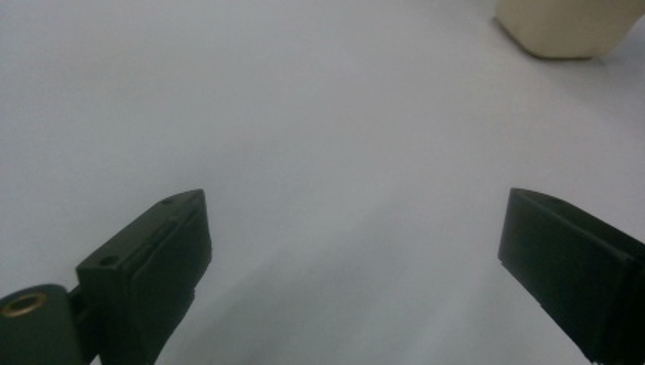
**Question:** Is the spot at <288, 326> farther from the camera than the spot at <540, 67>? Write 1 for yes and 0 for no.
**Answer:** 0

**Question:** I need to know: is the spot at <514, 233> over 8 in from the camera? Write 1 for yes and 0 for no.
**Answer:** 0

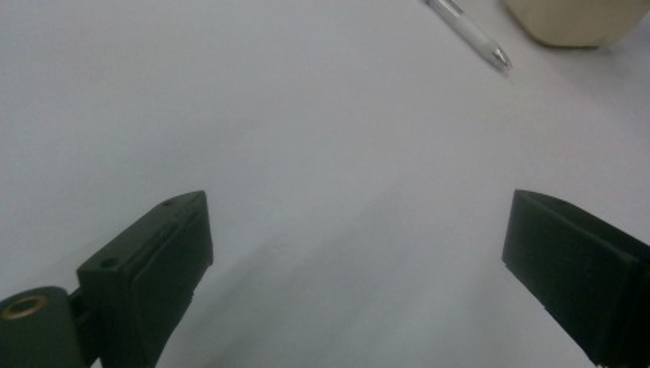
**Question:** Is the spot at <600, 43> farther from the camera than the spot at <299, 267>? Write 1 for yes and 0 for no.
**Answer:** 1

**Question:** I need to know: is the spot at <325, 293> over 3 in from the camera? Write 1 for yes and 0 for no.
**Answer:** 1

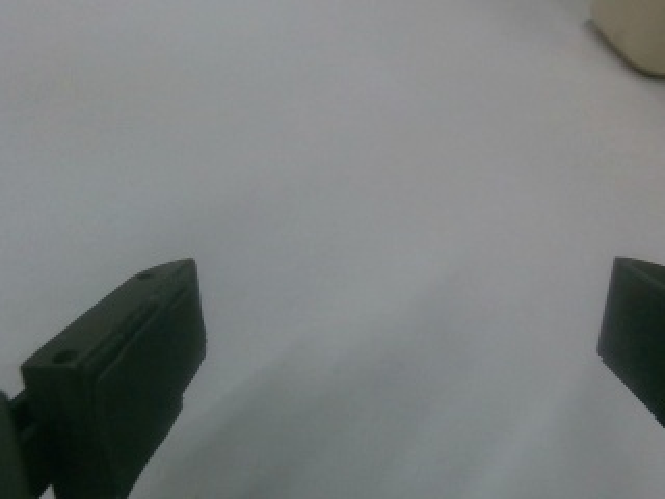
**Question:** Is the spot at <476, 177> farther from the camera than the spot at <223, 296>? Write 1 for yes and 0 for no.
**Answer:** 1

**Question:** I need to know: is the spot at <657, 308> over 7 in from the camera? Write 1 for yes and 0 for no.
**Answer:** 0

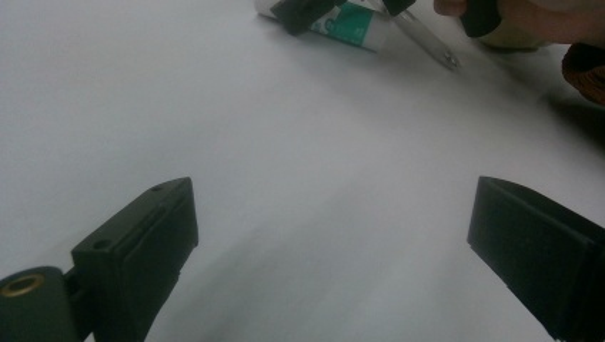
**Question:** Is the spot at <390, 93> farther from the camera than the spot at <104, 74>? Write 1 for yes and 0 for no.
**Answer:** 1

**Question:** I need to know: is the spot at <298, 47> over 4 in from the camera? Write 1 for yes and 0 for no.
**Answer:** 1

